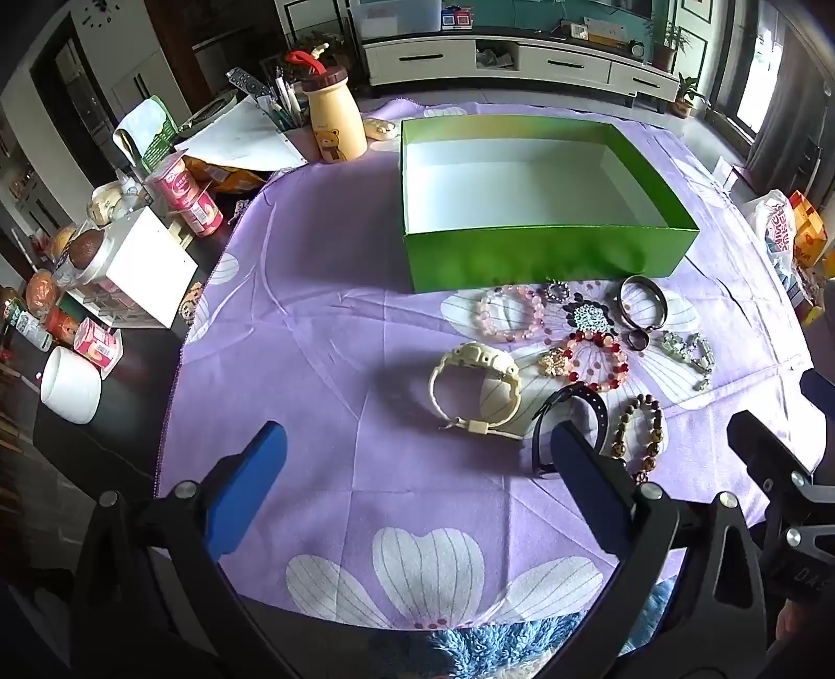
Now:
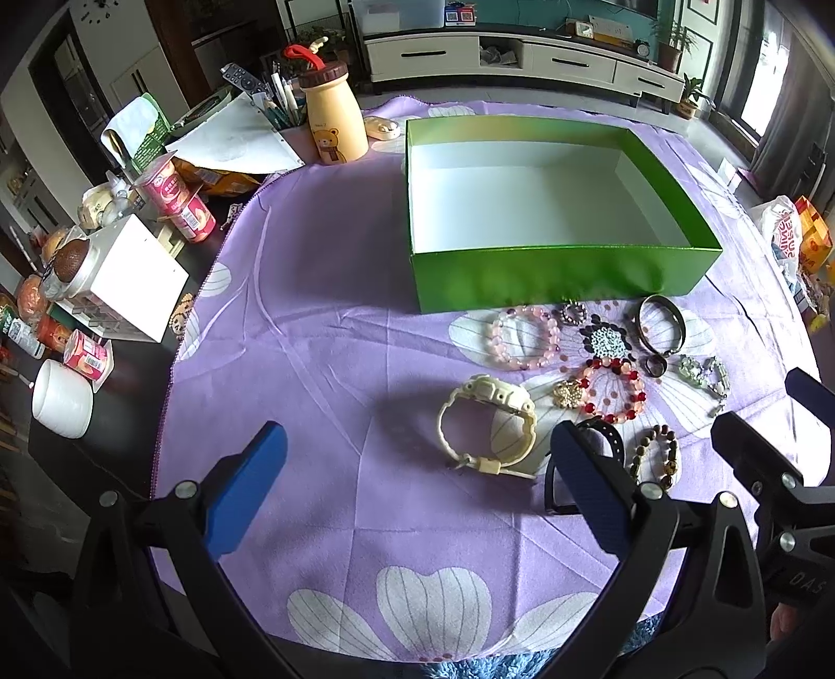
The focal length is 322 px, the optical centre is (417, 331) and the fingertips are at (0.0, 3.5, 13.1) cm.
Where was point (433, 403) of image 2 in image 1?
[426, 370]
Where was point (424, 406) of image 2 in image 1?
[418, 373]
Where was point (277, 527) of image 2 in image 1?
[279, 494]
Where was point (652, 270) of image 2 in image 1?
[633, 253]
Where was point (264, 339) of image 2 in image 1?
[270, 319]
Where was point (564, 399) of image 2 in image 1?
[548, 367]
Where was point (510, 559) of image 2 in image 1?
[501, 519]
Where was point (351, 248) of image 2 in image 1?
[351, 237]
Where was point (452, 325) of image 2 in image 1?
[444, 303]
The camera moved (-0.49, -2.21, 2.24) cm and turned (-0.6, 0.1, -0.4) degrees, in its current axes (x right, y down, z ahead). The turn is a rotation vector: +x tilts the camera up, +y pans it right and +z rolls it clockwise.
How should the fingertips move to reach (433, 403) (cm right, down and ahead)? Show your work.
In image 1: (426, 370)
Lens distortion: small
With the camera's turn undone = (426, 370) rotated by (0.6, -0.1, 0.4) degrees = (425, 367)
Shift in y = 367 - 403 = -36 px
Pixels from centre = 367 - 331 = 36 px
Depth = (focal length * move down - pixels from centre * move ahead) / shift = (322 * (-2.21) - 36 * 2.24) / (-36) = (-711.62 - 80.64) / (-36) = -792.26 / (-36) = 22.0 cm
Right of the camera ~ 1.2 cm
Down from the camera ~ 5.1 cm
Offset = (right, down, depth) - fingertips = (1.2, 5.1, 22.0) - (0.0, 3.5, 13.1) = (1.2, 1.6, 8.9) cm
Between the fingers? no
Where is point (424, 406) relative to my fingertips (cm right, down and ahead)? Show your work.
In image 1: (418, 373)
Lens distortion: small
With the camera's turn undone = (418, 373) rotated by (0.6, -0.1, 0.4) degrees = (417, 370)
Shift in y = 370 - 406 = -36 px
Pixels from centre = 370 - 331 = 39 px
Depth = (focal length * move down - pixels from centre * move ahead) / shift = (322 * (-2.21) - 39 * 2.24) / (-36) = (-711.62 - 87.36) / (-36) = -798.98 / (-36) = 22.2 cm
Right of the camera = (x - centre x) * depth / focal length = (424 - 417) * 22.2 / 322 = 0.5 cm
Down from the camera = (y - centre y) * depth / focal length = (406 - 331) * 22.2 / 322 = 5.2 cm
Offset = (right, down, depth) - fingertips = (0.5, 5.2, 22.2) - (0.0, 3.5, 13.1) = (0.5, 1.7, 9.1) cm
Between the fingers? no
